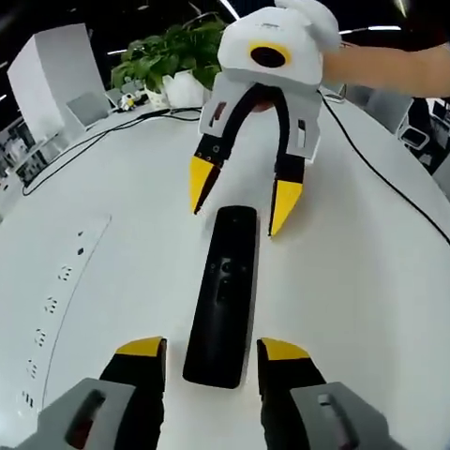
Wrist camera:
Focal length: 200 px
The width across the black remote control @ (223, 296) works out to 40 millimetres.
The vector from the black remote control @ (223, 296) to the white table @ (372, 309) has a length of 129 millimetres.
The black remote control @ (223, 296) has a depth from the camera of 138 millimetres.
